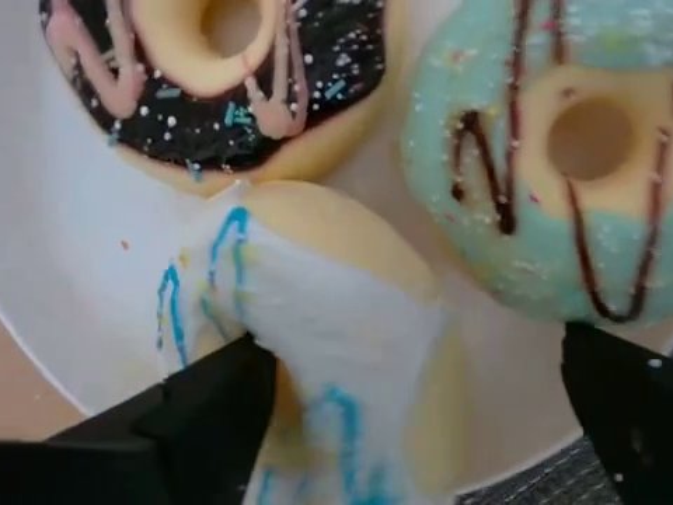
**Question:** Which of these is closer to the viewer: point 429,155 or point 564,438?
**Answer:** point 429,155

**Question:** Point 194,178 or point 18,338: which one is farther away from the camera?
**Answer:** point 18,338

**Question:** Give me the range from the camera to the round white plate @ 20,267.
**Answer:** approximately 126 millimetres

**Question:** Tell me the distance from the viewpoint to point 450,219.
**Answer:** approximately 95 millimetres

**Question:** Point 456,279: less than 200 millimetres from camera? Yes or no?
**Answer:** yes

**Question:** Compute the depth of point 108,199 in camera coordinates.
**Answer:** approximately 126 millimetres

